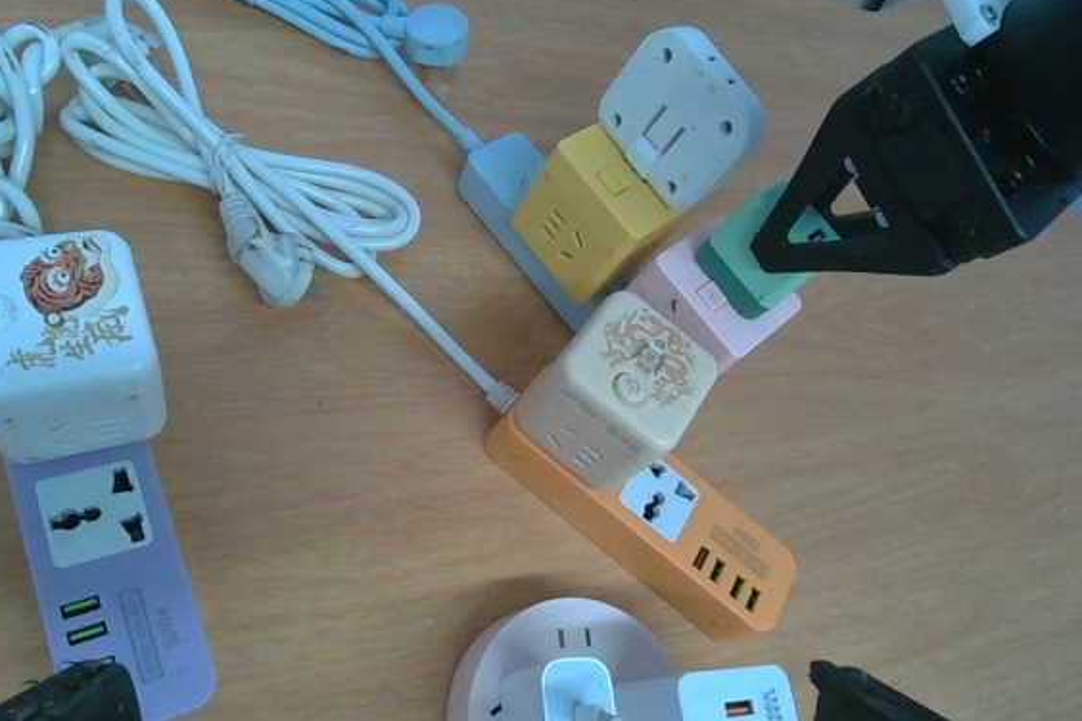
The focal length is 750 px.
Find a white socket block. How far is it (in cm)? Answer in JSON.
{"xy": [56, 369], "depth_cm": 22.6}
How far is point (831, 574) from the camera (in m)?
0.408
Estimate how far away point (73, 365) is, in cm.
22.8
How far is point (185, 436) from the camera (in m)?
0.322
